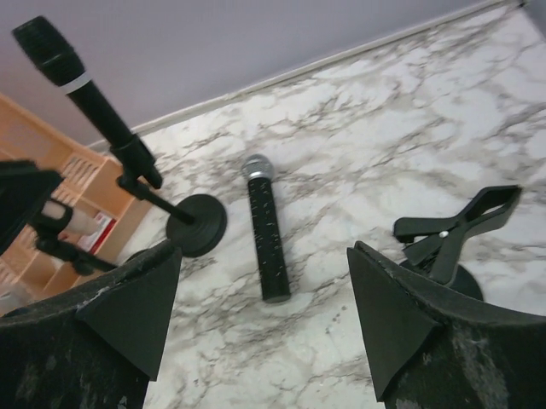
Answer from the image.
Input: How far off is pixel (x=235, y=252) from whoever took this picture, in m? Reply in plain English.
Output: It's roughly 0.518 meters from the lens.
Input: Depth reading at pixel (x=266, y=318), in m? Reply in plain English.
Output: The depth is 0.457 meters.
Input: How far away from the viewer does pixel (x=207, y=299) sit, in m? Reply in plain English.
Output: Its depth is about 0.500 meters.
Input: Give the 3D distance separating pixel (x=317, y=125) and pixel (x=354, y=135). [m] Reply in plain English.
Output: Close to 0.069 meters.
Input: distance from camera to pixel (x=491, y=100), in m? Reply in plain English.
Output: 0.481 meters or so.
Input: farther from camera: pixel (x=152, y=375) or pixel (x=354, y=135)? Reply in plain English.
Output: Pixel (x=354, y=135) is the more distant one.
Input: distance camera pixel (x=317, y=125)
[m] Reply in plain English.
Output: 0.571 meters, roughly.
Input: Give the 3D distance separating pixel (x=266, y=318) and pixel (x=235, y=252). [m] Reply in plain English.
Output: I get 0.113 meters.
